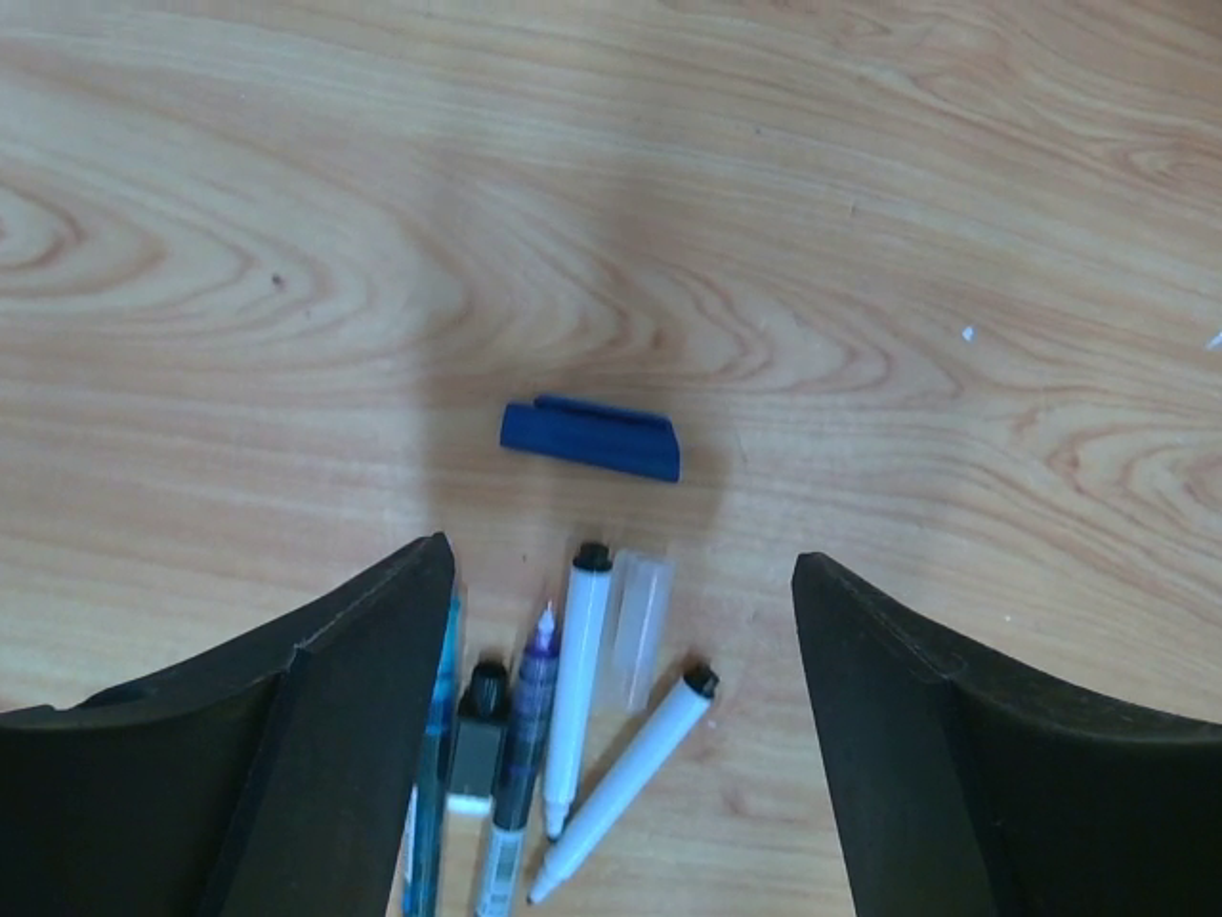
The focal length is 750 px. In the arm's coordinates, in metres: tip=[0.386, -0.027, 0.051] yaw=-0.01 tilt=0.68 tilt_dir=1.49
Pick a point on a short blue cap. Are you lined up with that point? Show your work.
Short blue cap: at (625, 440)
Spot straight below the gripper: (613, 512)
Offset right in the picture ≈ 0.002 m
Offset up in the picture ≈ 0.020 m
Picture right, in the arm's axes = (cos(yaw), sin(yaw)) = (cos(-0.01), sin(-0.01)) = (1.000, -0.010)
Picture up, in the arm's axes = (-sin(yaw), cos(yaw)) = (0.010, 1.000)
Move = offset right * picture right + offset up * picture up = 0.002 * (1.000, -0.010) + 0.020 * (0.010, 1.000) = (0.002, 0.020) m
Target = tip + move = (0.386, -0.027) + (0.002, 0.020) = (0.388, -0.007) m
Length of the move = sqrt(0.002^2 + 0.020^2) = 0.02010 m
Lined up (within 0.02 m)? 0.02010 >= 0.02, so no
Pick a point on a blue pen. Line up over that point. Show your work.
Blue pen: at (422, 845)
Spot straight below the gripper: (613, 512)
Offset right in the picture ≈ -0.049 m
Offset up in the picture ≈ -0.092 m
Picture right, in the arm's axes = (cos(yaw), sin(yaw)) = (cos(-0.01), sin(-0.01)) = (1.000, -0.010)
Picture up, in the arm's axes = (-sin(yaw), cos(yaw)) = (0.010, 1.000)
Move = offset right * picture right + offset up * picture up = -0.049 * (1.000, -0.010) + (-0.092) * (0.010, 1.000) = (-0.050, -0.092) m
Target = tip + move = (0.386, -0.027) + (-0.050, -0.092) = (0.336, -0.119) m
Length of the move = sqrt((-0.050)^2 + (-0.092)^2) = 0.105 m
Lined up before moving (within 0.02 m)? 0.105 >= 0.02, so no
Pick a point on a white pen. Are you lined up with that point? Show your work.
White pen: at (587, 597)
Spot straight below the gripper: (613, 512)
Offset right in the picture ≈ -0.006 m
Offset up in the picture ≈ -0.019 m
Picture right, in the arm's axes = (cos(yaw), sin(yaw)) = (cos(-0.01), sin(-0.01)) = (1.000, -0.010)
Picture up, in the arm's axes = (-sin(yaw), cos(yaw)) = (0.010, 1.000)
Move = offset right * picture right + offset up * picture up = -0.006 * (1.000, -0.010) + (-0.019) * (0.010, 1.000) = (-0.006, -0.019) m
Target = tip + move = (0.386, -0.027) + (-0.006, -0.019) = (0.380, -0.046) m
Length of the move = sqrt((-0.006)^2 + (-0.019)^2) = 0.01992 m
Lined up (within 0.02 m)? 0.01992 < 0.02, so yes
